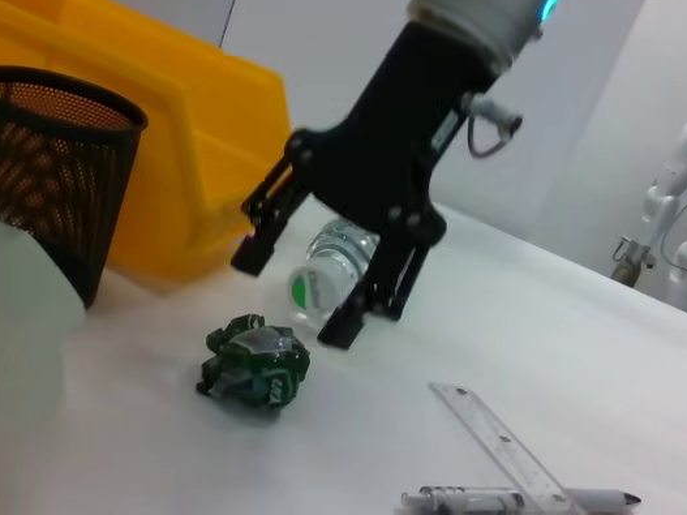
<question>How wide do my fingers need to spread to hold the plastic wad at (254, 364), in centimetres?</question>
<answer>Approx. 5.1 centimetres.</answer>
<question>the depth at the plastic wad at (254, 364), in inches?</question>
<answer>Approx. 14.6 inches.</answer>
